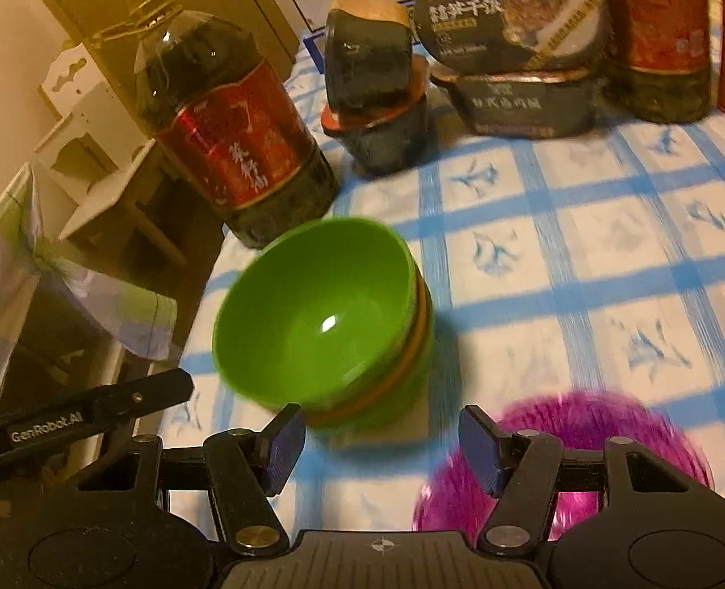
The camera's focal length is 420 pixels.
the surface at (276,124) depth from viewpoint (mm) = 433
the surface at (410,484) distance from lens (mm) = 287
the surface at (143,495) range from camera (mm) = 62
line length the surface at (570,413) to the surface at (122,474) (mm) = 242
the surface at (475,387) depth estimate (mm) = 312
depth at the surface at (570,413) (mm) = 233
